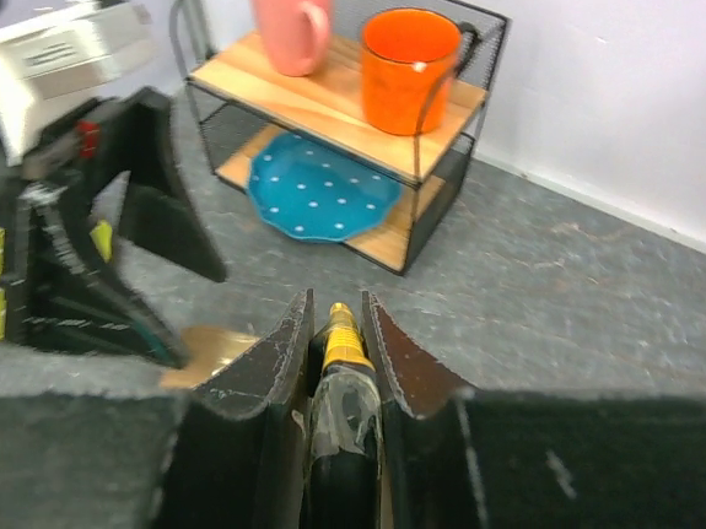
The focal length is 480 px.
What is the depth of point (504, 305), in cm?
54.8
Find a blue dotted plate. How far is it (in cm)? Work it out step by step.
Position in the image: (307, 190)
Edges: (251, 163), (376, 225)
Span in the image = sqrt((376 - 251)**2 + (225 - 163)**2) = 140 px
Physical span ~ 18.4 cm
Distance = focal length * physical span / span in the image = 480 * 18.4 / 140 = 63.1 cm
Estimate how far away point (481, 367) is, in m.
0.506
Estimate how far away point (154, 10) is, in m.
0.749
